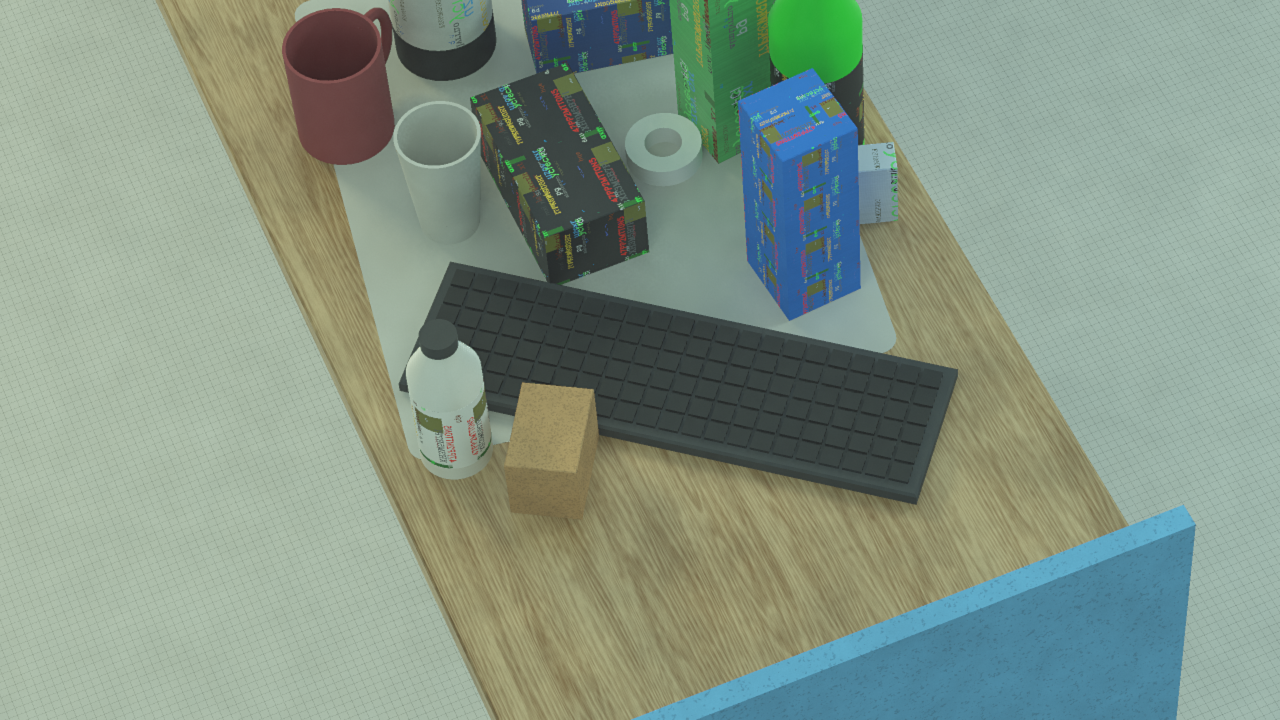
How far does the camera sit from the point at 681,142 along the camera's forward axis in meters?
3.334

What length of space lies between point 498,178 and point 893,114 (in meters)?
1.177

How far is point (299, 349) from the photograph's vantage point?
426.1 cm

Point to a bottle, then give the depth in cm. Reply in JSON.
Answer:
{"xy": [449, 403], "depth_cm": 307.2}

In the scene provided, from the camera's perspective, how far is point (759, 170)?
312.9 cm

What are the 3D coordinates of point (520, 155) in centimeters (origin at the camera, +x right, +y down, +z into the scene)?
(-9.9, -16.9, 326.1)

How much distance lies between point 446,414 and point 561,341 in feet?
0.539

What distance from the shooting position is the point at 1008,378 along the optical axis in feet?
10.443

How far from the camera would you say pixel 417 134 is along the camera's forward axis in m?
3.257

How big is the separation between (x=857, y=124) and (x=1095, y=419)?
3.210 ft

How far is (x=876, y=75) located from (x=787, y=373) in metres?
1.319

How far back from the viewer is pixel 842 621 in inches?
120.24

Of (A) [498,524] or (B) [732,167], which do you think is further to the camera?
(B) [732,167]

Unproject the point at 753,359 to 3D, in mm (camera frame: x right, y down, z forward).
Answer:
(92, 0, 3191)

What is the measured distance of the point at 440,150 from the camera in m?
3.281

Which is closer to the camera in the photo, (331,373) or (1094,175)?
(331,373)

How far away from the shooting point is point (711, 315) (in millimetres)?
3238

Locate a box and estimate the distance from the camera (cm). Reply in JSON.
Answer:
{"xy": [551, 451], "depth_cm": 308.5}

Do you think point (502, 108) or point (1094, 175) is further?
point (1094, 175)
